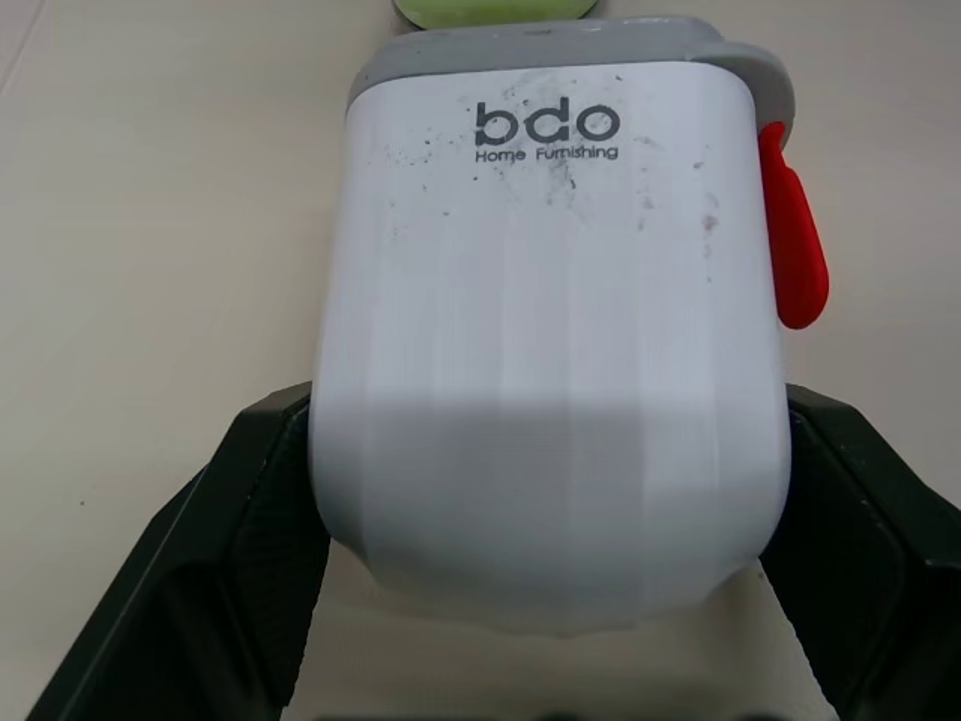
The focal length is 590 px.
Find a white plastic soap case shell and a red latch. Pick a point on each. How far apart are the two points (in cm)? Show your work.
White plastic soap case shell: pixel (556, 331), depth ~ 7.0 cm
Red latch: pixel (793, 241), depth ~ 8.8 cm
Difference across the image ~ 4.1 cm
Depth difference = 8.8 - 7.0 = 1.8 cm
Straight-line distance = sqrt(difference across the image**2 + depth difference**2) = sqrt(4.1**2 + 1.8**2) = 4.5 cm
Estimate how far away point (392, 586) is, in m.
0.074
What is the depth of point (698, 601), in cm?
6.8
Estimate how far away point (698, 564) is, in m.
0.065
